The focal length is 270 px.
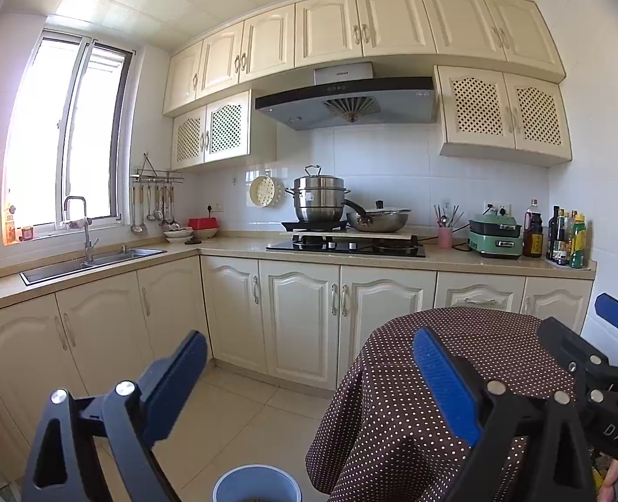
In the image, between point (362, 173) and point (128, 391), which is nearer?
point (128, 391)

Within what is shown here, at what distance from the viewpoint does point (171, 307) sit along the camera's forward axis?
1.238 metres

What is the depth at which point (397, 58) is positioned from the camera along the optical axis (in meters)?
1.026

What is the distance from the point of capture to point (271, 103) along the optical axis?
1.220m

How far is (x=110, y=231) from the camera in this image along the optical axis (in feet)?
4.489

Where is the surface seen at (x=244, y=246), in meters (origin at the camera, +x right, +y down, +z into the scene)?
(-0.361, -0.024, 1.469)

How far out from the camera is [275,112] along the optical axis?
4.365 ft

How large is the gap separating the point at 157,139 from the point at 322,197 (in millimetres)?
1351

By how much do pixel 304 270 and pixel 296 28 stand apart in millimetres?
1375

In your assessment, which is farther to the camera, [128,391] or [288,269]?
[288,269]

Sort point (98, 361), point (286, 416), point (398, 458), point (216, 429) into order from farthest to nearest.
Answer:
point (286, 416)
point (216, 429)
point (98, 361)
point (398, 458)

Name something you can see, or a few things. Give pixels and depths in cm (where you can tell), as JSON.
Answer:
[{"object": "green cooker", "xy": [497, 238], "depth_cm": 95.5}, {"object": "sink", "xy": [81, 266]}, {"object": "pale blue trash bin", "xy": [257, 500]}]

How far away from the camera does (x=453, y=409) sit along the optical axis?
74 millimetres

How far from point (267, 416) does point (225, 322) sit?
58.2 cm

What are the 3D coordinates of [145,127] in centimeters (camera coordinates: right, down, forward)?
(-118.0, -90.3, 152.3)

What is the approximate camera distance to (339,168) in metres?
1.636

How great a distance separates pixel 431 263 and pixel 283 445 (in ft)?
3.275

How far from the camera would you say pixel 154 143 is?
162.4cm
